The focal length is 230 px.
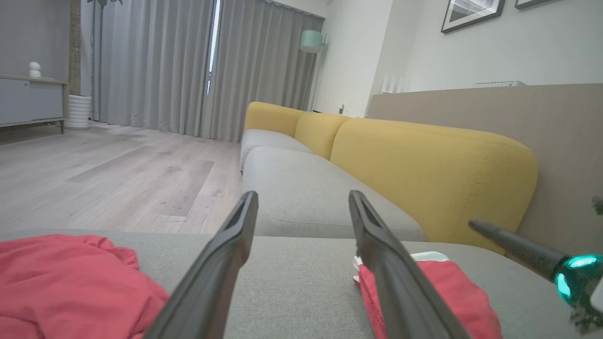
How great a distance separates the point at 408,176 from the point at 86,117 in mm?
3227

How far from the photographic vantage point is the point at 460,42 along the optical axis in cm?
142.9

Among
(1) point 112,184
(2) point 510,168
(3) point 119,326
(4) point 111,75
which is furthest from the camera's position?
(4) point 111,75

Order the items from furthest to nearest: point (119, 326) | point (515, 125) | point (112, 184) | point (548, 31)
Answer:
1. point (112, 184)
2. point (548, 31)
3. point (515, 125)
4. point (119, 326)

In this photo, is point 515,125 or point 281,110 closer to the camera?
point 515,125

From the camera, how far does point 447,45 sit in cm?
152.8

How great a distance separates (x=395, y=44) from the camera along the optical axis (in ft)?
5.957

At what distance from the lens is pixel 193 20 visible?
2981 millimetres

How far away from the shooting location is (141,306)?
0.177 m

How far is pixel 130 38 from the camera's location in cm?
285.2

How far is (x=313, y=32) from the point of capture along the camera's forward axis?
288.4cm

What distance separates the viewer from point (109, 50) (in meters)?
2.823

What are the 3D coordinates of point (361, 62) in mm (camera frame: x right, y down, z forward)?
(543, -1081, 2095)

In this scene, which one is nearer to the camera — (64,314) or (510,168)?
(64,314)

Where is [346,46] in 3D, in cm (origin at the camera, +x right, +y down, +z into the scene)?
(47.7, -144.6, 246.3)

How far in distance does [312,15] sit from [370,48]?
1.872 metres

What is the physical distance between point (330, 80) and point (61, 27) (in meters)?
2.946

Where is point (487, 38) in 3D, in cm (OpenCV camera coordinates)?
(105.4, -80.9, 126.2)

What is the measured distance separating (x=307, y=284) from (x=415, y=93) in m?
1.456

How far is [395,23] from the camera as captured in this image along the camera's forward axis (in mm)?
1770

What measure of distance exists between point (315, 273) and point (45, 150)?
7.608ft

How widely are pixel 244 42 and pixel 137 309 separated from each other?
12.186 feet

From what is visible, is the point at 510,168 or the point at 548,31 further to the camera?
the point at 548,31
